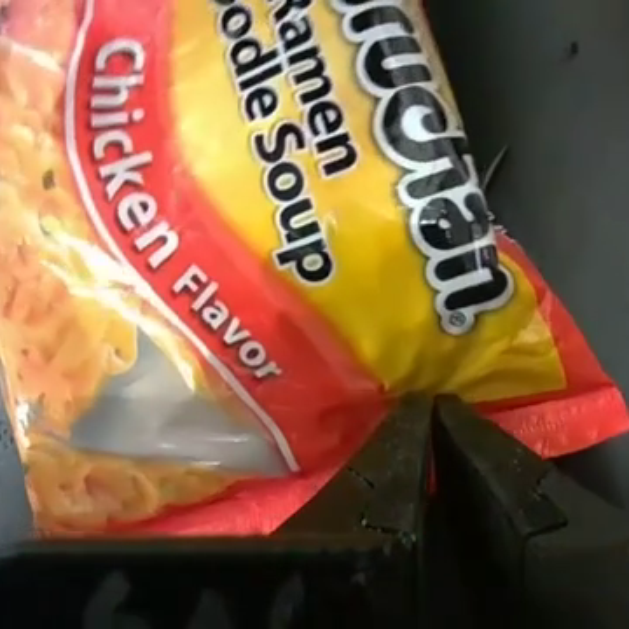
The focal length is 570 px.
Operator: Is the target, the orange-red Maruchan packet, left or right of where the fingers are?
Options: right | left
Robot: left
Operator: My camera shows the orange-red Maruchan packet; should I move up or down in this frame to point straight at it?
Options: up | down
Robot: up
